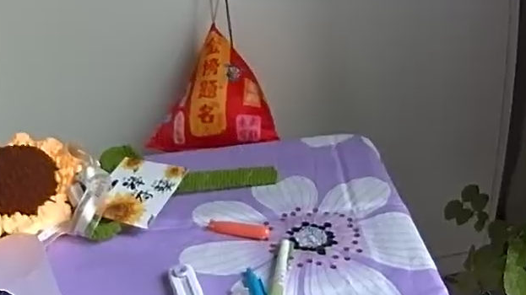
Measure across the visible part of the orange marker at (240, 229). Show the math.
Real size ≈ 7.1 cm
Endpoints: (205, 227), (270, 232)
Size in pixels = √((270 − 205)² + (232 − 227)²) = 65 px
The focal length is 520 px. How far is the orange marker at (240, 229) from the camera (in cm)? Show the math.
Depth = focal length × real size / size in pixels = 520 × 7.1 / 65 = 56.8 cm
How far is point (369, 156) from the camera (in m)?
0.66
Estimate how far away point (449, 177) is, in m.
1.01
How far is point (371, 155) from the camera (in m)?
0.66
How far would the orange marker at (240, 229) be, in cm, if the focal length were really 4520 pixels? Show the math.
Depth = focal length × real size / size in pixels = 4520 × 7.1 / 65 = 493.7 cm
